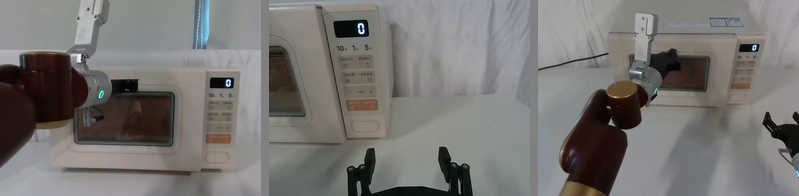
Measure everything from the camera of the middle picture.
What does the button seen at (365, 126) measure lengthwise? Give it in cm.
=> About 5.4 cm
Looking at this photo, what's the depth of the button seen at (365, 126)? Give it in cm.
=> About 31.4 cm
